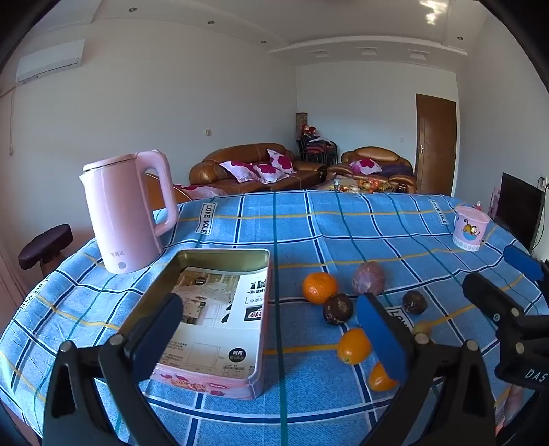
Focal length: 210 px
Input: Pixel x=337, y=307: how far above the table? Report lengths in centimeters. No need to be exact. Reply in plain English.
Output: It's 2 cm up.
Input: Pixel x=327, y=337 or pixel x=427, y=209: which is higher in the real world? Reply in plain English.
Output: Pixel x=427, y=209 is higher.
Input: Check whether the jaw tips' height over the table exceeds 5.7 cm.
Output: Yep
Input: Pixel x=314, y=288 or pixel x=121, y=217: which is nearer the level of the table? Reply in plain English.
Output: It's pixel x=314, y=288.
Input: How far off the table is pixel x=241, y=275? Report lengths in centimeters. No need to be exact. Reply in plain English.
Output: Its height is 0 cm.
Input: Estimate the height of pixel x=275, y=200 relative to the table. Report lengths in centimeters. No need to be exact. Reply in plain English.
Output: It's 4 cm up.
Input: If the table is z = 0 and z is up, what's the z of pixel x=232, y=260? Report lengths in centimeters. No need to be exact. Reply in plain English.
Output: Its height is 2 cm.
